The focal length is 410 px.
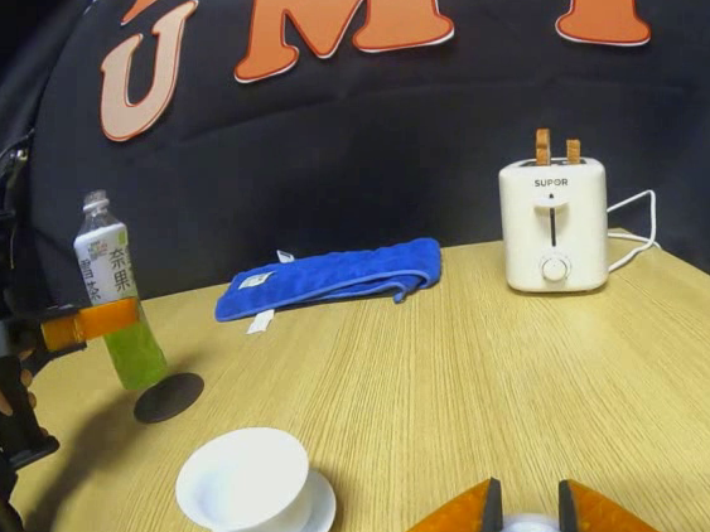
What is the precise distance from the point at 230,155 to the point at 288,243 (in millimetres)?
228

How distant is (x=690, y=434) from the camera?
0.545 ft

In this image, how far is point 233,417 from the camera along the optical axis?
34.1 centimetres

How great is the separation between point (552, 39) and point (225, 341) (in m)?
0.71

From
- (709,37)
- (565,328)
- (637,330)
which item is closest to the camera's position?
(637,330)

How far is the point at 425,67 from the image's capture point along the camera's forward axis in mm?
594

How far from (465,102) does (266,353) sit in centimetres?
51.7

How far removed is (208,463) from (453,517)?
0.15 metres

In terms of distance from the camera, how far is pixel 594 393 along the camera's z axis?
24.4 centimetres

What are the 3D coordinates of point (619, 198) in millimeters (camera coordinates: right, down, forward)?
(463, -155, 613)

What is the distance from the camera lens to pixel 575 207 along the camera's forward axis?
39.6 cm

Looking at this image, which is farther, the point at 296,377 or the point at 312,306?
the point at 312,306

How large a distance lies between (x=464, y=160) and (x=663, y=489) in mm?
621

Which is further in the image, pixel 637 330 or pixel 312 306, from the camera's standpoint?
pixel 312 306

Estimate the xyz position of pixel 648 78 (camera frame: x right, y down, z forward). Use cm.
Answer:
(45.0, -39.8, 49.5)

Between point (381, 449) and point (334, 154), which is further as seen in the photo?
point (334, 154)

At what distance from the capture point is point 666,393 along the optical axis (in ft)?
0.70

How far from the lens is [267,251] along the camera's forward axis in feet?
2.62

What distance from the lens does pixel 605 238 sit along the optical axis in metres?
0.41

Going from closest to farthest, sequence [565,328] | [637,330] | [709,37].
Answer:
[637,330] < [565,328] < [709,37]

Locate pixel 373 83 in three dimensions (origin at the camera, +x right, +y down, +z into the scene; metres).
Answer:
(0.002, -0.343, 0.623)

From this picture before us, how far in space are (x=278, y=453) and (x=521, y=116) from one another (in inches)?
25.19

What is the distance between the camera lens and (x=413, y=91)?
61.7 cm
